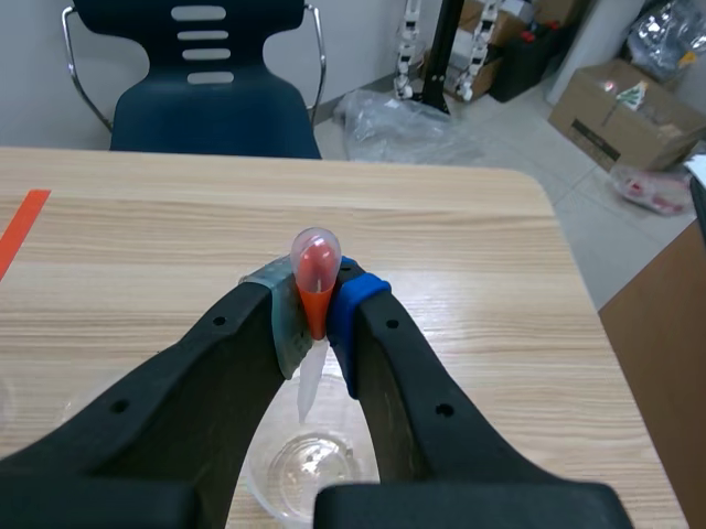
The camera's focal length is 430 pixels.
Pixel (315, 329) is 22cm above the table.
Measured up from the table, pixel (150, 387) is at 26cm.
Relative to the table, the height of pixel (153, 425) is 26cm.
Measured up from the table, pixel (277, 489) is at 0cm.
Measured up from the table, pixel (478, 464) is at 27cm.
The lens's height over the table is 33cm.
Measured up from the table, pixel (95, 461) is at 27cm.
